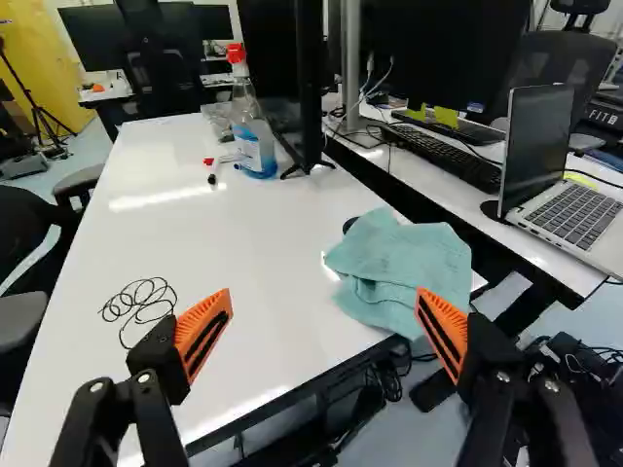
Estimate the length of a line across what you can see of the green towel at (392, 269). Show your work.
True size: about 21.4 cm
Edge pixels: (331, 247), (469, 297)
Size in pixels = sqrt((469 - 331)^2 + (297 - 247)^2) = 147 px
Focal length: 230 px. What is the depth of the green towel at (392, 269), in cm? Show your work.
Distance from the camera = focal length * true size / size in pixels = 230 * 21.4 / 147 = 33.5 cm
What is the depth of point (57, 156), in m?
2.559
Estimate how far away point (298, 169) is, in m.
0.634
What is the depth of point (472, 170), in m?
0.562
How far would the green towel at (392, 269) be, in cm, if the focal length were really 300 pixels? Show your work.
Distance from the camera = focal length * true size / size in pixels = 300 * 21.4 / 147 = 43.7 cm
